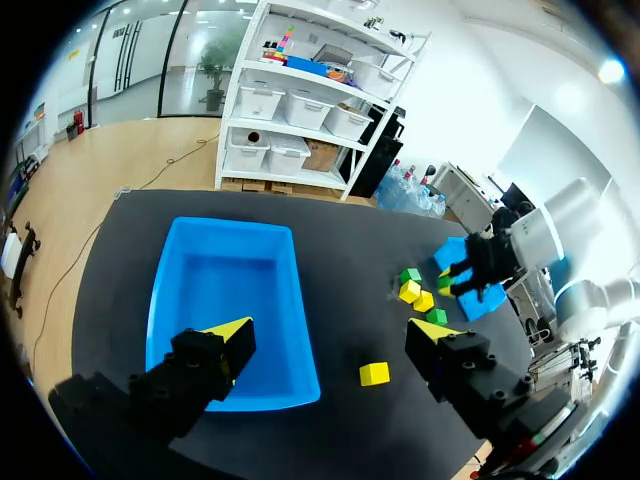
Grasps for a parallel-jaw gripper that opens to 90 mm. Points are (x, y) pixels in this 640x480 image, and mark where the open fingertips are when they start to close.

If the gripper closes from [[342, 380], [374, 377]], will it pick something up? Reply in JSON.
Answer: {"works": false, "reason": "finger_hits_object"}

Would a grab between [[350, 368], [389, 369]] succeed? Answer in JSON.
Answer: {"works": true}

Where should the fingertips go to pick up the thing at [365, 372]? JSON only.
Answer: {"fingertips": [[367, 401], [371, 350]]}

